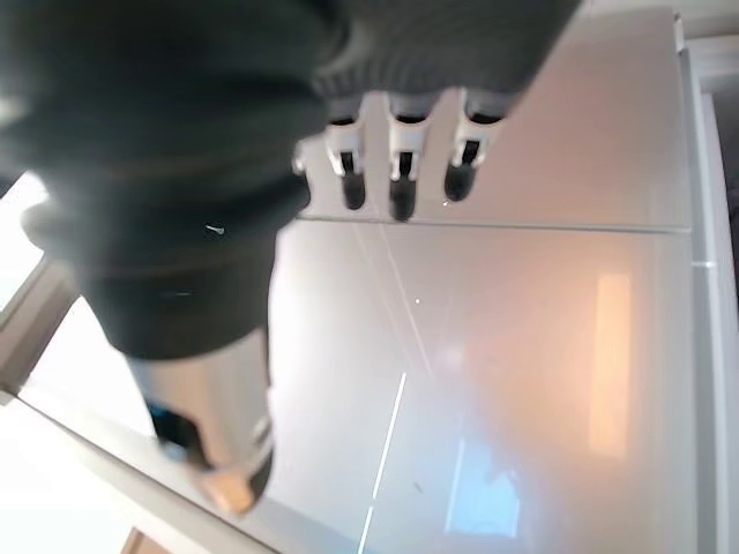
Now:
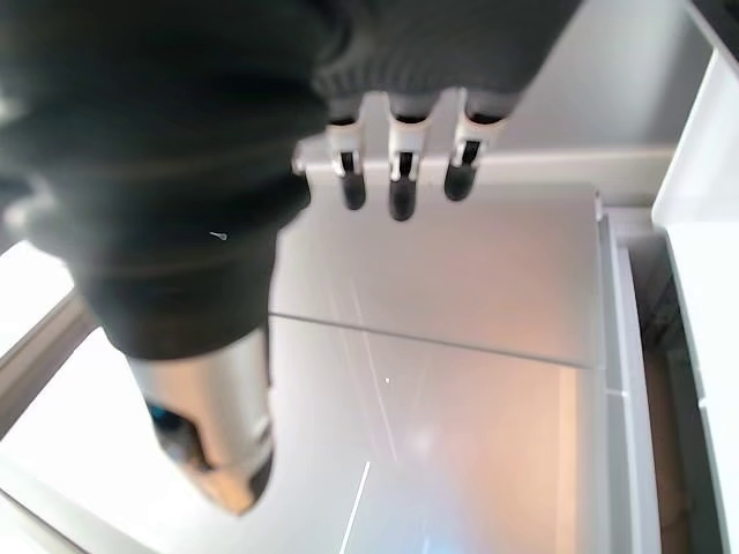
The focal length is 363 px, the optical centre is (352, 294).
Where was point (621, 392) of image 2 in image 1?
[706, 264]
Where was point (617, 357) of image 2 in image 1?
[705, 222]
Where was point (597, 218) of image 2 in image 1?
[678, 49]
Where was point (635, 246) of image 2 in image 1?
[723, 89]
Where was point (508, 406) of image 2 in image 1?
[561, 292]
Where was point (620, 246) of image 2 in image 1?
[704, 91]
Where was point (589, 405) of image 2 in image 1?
[671, 282]
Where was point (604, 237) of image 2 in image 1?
[686, 75]
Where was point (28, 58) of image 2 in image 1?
on the gripper
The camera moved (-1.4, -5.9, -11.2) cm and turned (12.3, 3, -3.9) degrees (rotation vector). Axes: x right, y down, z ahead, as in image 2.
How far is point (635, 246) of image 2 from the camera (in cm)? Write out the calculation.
In image 1: (723, 89)
Lens distortion: too large to triangulate
Depth ~ 77.8 cm
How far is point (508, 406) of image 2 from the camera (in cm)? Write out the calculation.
In image 1: (561, 292)
Lens distortion: small
Corrected for the turn = (561, 292) rotated by (-12.3, -3, 3.9) degrees = (538, 384)
Disparity in x = 538 - 508 = 30 px
Pixels from centre = 538 - 352 = 186 px
Depth = (focal length * move right - pixels from centre * move ahead) / disparity = (363 * (-1.4) - 186 * (-11.2)) / 30 = (-508.2 - (-2083.2)) / 30 = 1575 / 30 = 52.5 cm
